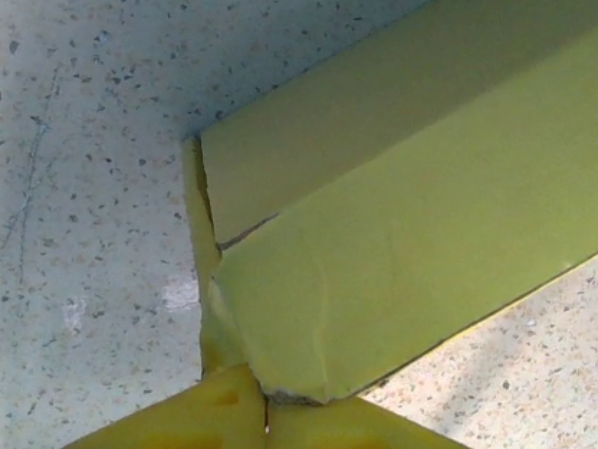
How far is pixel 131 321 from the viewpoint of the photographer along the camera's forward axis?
238mm

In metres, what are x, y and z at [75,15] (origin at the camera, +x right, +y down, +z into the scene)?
(-0.079, -0.074, 0.190)

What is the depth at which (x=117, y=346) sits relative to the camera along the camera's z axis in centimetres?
24.1

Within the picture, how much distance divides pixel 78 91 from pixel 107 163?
29 mm

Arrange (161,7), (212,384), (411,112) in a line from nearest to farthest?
(212,384)
(411,112)
(161,7)

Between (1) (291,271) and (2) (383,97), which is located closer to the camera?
(1) (291,271)

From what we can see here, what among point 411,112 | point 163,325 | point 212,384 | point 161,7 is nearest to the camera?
point 212,384

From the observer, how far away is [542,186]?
97 mm

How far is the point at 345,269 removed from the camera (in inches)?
3.50

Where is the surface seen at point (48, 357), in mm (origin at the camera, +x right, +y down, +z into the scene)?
(-108, 57, 235)

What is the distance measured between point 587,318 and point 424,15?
0.596 feet

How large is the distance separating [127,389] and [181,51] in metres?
0.150

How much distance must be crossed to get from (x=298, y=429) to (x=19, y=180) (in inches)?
6.97

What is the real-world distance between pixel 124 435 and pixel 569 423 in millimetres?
308

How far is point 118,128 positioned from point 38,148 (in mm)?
31

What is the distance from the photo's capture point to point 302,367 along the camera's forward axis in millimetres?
84

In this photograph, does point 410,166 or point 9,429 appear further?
point 9,429

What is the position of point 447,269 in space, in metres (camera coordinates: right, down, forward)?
(0.024, 0.007, 0.092)

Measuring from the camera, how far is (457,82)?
0.113 meters

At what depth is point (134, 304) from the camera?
0.771 ft

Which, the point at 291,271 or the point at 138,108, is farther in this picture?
the point at 138,108

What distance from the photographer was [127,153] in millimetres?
211

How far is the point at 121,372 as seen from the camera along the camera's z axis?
0.245 metres
